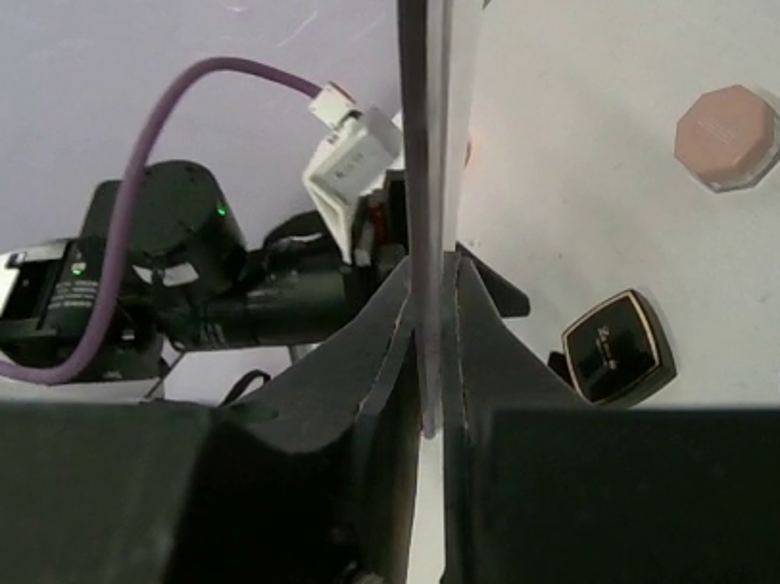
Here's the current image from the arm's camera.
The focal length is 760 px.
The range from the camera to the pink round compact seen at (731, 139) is 48 centimeters.
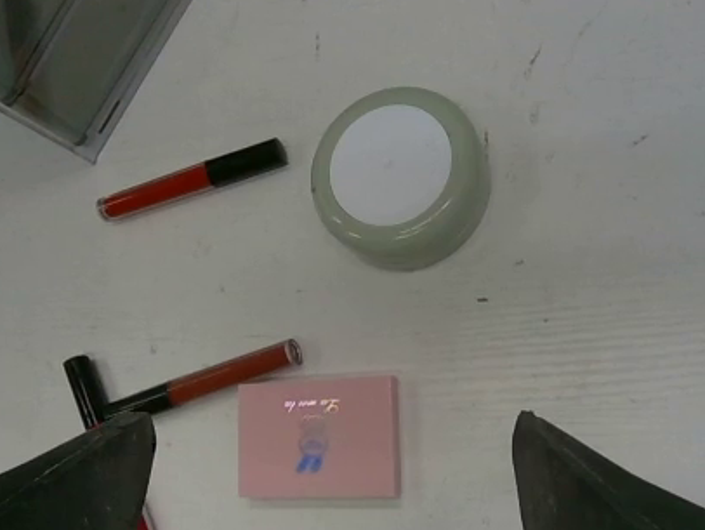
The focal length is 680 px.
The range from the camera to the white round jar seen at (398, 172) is 28 centimeters.
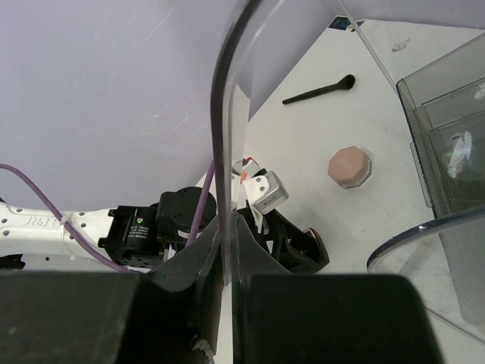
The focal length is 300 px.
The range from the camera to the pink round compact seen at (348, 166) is 48 centimeters.
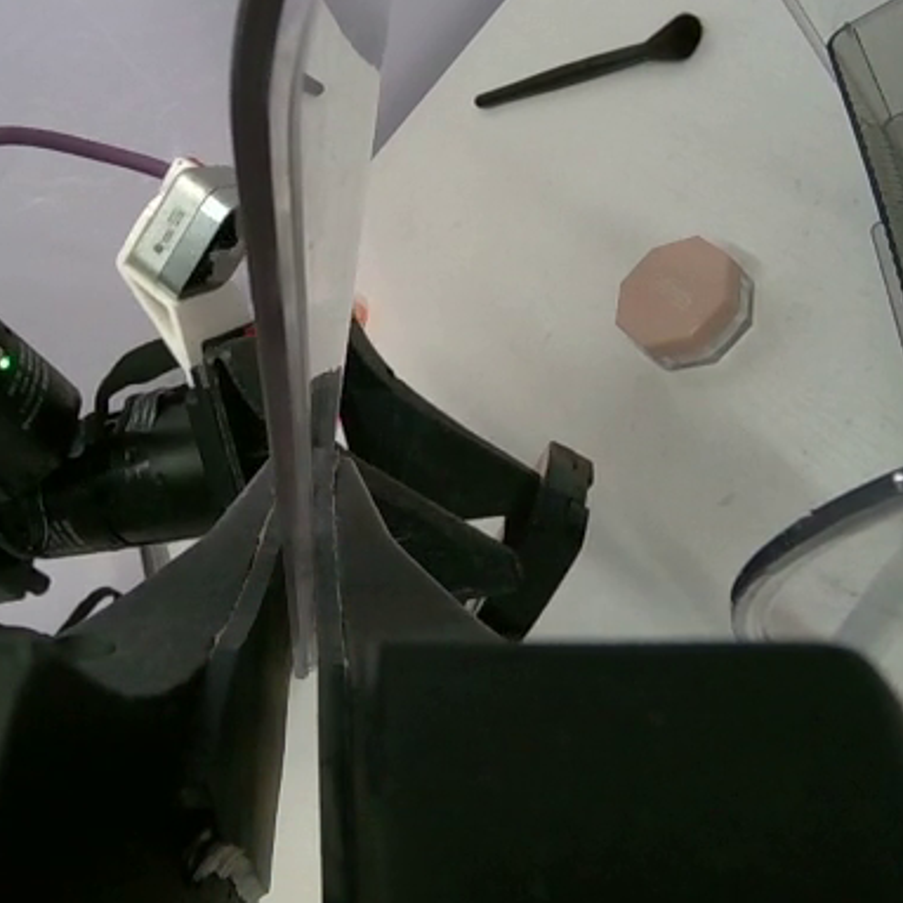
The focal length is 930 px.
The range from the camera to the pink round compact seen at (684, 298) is 47 centimeters.
